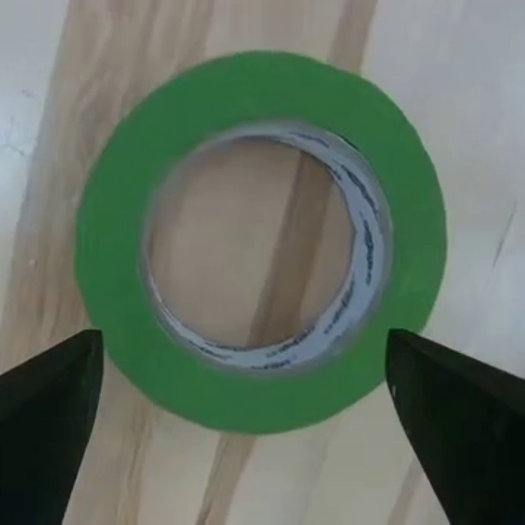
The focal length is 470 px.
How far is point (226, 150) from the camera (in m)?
0.163
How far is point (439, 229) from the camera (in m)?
0.170
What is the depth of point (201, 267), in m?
0.169
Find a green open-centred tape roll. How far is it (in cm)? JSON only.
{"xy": [254, 95], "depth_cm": 15.6}
